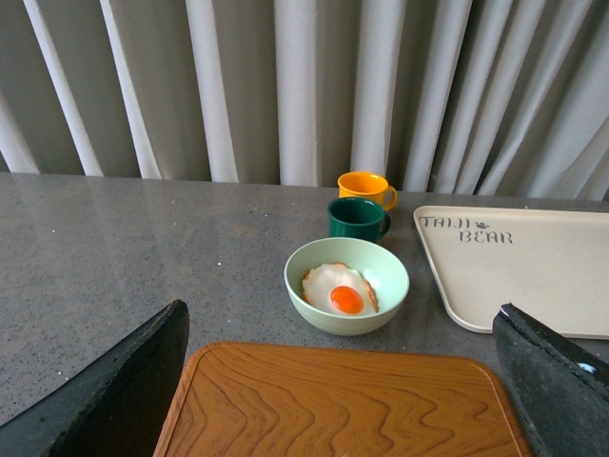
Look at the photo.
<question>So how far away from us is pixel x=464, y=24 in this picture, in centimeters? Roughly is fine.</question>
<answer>52cm</answer>
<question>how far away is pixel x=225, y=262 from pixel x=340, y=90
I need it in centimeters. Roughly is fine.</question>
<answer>34cm</answer>
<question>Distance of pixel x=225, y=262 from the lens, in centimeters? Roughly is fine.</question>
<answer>50cm</answer>
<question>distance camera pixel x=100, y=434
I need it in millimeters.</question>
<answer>64mm</answer>
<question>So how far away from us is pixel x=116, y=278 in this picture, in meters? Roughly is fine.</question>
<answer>0.47m</answer>
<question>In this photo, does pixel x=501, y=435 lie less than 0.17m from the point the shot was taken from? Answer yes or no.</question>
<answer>no</answer>
